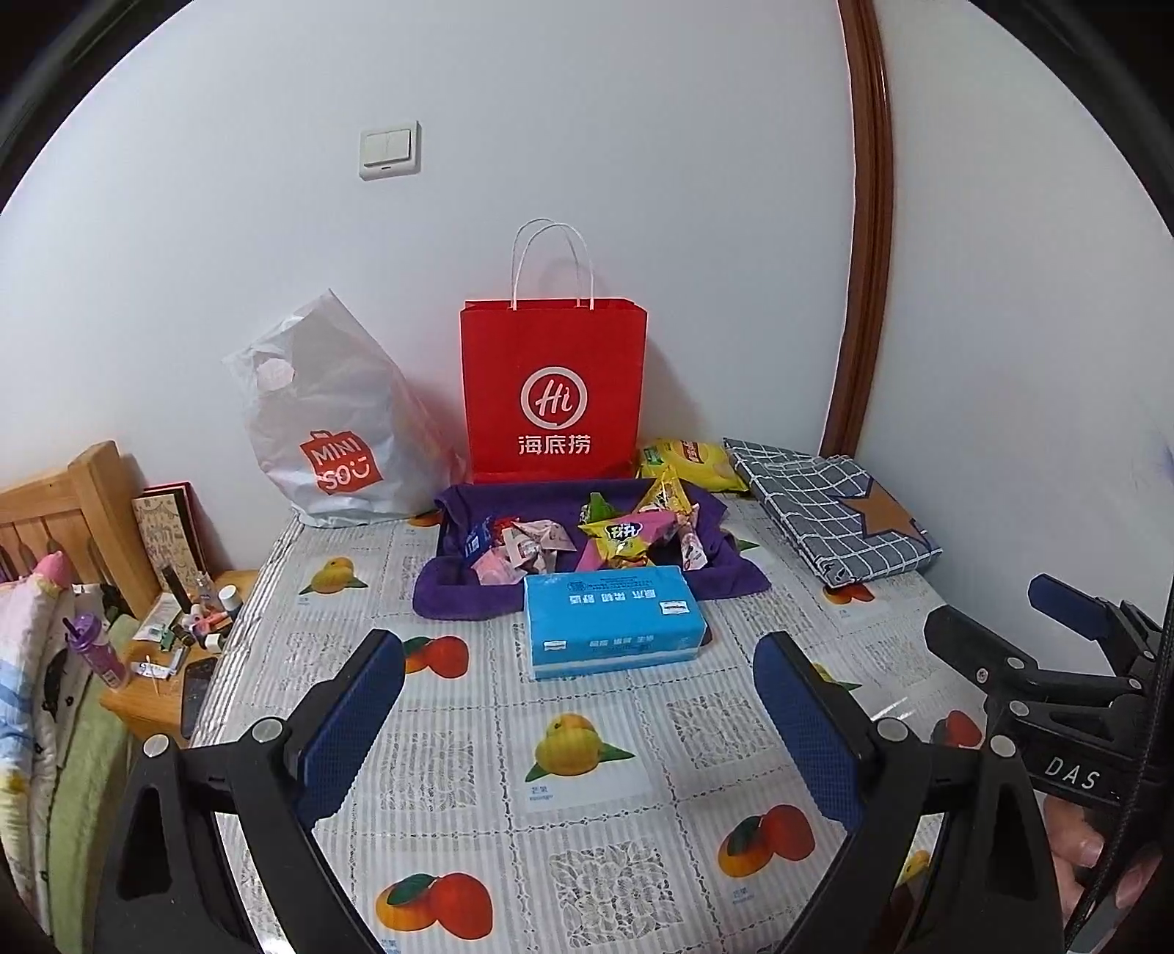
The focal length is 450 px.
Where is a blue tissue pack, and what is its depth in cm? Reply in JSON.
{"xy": [601, 621], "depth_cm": 37.5}
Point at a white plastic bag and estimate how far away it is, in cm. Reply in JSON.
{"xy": [340, 432], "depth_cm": 47.8}
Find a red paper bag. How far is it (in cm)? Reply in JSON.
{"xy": [552, 369], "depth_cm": 54.1}
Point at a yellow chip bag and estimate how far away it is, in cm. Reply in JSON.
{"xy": [703, 465], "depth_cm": 67.9}
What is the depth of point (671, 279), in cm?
62.1
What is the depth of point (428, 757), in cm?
30.8
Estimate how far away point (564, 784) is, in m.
0.297
